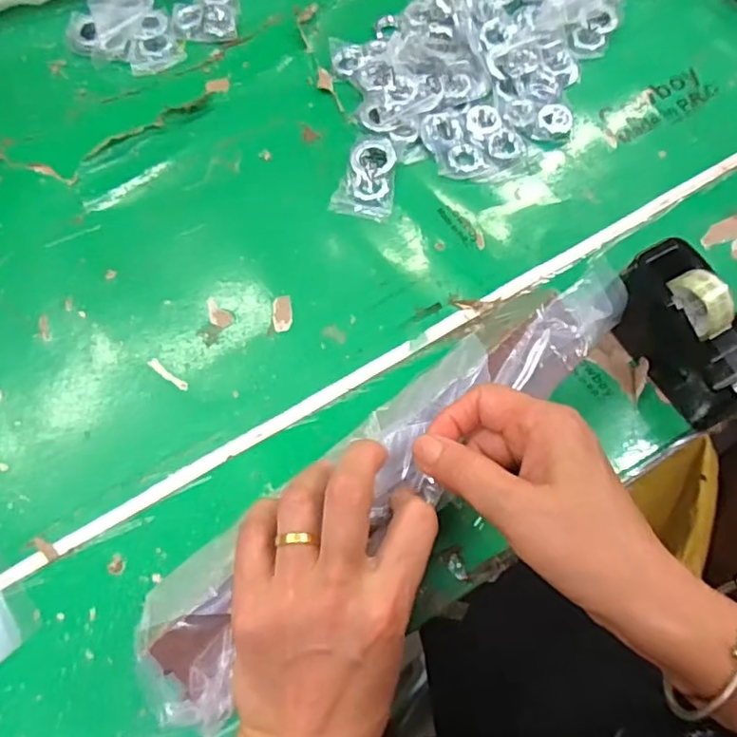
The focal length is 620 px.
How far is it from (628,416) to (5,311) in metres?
0.448

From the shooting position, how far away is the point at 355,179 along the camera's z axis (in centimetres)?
48.6

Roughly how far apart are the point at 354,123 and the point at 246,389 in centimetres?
23.9

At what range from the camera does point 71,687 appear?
14.26 inches

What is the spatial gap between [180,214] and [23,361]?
158mm

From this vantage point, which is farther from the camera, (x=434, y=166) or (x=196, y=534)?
(x=434, y=166)

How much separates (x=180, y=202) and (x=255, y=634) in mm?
344

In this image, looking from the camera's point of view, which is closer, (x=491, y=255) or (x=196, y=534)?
(x=196, y=534)

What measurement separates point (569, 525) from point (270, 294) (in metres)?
0.279

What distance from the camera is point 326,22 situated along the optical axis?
549mm

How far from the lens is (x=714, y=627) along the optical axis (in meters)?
0.245

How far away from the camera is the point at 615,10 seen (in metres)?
0.538

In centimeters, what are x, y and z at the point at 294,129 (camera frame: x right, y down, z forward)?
(-6.1, -19.7, 51.2)

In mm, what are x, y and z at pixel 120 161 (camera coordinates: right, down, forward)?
(-200, -167, 499)

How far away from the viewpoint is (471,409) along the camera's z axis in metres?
0.320

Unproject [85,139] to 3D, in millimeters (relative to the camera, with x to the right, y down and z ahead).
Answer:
(-233, -188, 508)

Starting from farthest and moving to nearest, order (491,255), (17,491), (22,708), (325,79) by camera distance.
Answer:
(325,79)
(491,255)
(17,491)
(22,708)

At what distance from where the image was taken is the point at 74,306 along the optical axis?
1.484 feet

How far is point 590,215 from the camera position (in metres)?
0.478

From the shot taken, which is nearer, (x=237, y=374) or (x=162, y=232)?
(x=237, y=374)

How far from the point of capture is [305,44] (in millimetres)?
541

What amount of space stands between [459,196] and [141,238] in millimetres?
248

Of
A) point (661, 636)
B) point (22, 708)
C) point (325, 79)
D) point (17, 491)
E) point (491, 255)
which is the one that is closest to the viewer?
point (661, 636)
